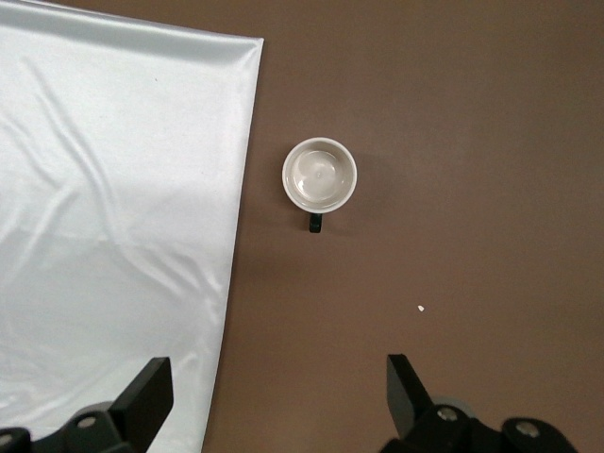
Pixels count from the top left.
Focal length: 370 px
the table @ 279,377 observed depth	59.8 cm
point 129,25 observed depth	52.3 cm
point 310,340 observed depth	58.6 cm
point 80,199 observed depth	56.3 cm
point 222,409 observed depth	60.9 cm
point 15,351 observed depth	60.2 cm
